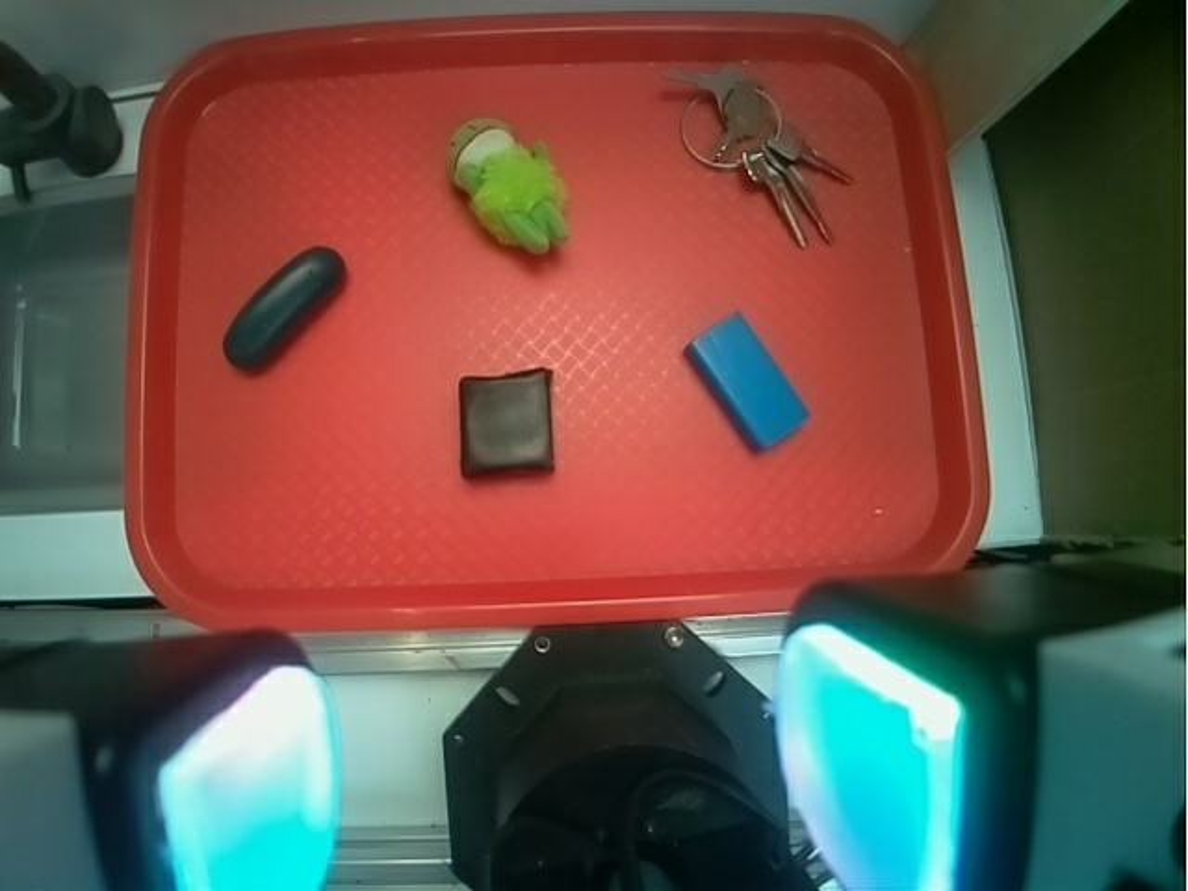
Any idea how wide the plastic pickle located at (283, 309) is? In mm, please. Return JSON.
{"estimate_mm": 25}
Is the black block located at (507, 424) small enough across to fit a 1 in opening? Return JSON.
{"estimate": false}
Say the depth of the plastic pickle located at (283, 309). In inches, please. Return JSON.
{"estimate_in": 10.9}
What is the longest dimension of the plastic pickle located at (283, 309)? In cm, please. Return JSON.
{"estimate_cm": 7.0}
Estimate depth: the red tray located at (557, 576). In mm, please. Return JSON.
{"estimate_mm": 285}
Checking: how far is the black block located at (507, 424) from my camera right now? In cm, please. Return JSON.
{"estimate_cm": 27.7}
